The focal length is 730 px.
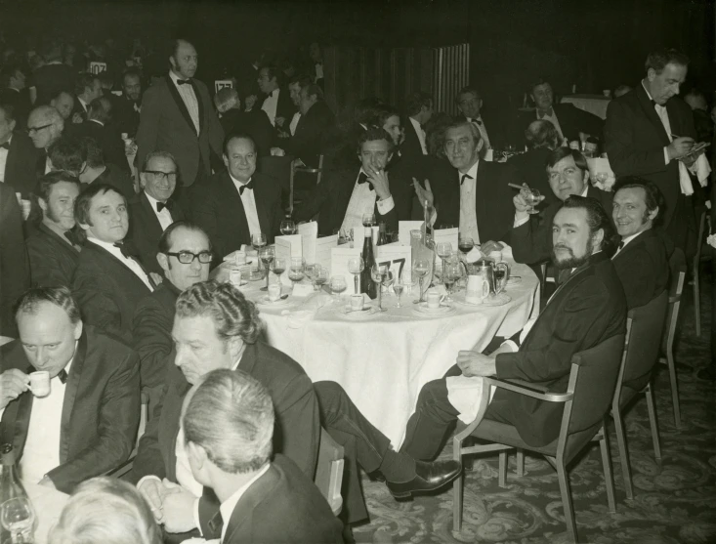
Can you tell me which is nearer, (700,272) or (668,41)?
(700,272)

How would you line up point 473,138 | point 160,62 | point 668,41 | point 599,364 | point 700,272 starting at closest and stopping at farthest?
point 599,364 < point 473,138 < point 700,272 < point 668,41 < point 160,62

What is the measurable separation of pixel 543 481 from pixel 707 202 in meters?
3.60

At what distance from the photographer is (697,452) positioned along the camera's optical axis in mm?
4016

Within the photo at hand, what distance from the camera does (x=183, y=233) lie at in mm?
3387

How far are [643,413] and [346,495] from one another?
255 cm

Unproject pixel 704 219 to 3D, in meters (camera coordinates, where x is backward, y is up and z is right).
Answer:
(-5.74, 0.42, 2.73)

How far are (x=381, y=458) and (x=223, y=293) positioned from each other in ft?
3.36

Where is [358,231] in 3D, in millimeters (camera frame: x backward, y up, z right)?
(-4160, 228, 6)

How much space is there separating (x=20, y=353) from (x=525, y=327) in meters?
2.31

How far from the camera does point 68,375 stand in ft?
8.46

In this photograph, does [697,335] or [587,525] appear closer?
[587,525]

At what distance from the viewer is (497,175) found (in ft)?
17.5

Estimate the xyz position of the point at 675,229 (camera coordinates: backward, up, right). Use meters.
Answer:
(-5.30, 0.31, 2.31)

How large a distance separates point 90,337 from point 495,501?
2.04 metres

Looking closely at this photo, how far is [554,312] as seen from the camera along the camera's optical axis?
325 centimetres

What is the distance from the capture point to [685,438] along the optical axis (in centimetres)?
419

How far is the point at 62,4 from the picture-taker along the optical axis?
13414 millimetres

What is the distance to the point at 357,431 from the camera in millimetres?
2904

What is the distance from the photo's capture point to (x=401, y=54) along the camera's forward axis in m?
11.6

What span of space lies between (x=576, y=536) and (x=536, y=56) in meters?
9.24

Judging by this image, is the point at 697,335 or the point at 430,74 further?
the point at 430,74

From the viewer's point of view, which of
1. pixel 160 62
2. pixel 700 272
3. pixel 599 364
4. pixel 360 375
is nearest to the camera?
pixel 599 364
